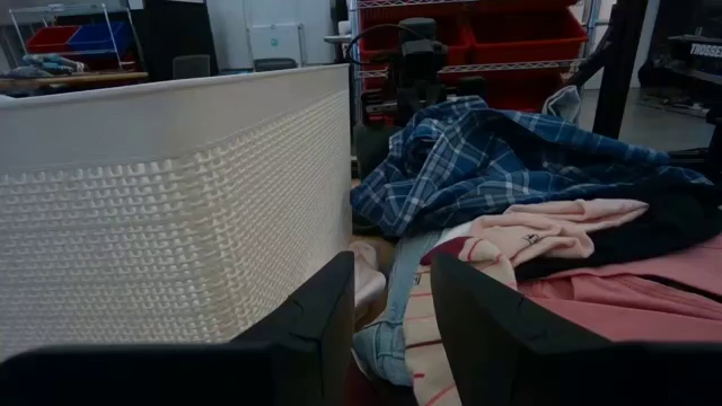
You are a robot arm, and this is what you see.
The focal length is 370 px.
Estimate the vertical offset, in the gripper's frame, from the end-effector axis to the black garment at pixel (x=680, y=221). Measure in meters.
0.029 down
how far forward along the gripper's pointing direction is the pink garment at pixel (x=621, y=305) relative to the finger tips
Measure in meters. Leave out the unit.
0.057
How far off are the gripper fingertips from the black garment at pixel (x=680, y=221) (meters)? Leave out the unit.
0.216
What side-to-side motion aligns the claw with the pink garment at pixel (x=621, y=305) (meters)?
0.118 right
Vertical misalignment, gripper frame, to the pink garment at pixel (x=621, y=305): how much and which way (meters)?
0.053 down
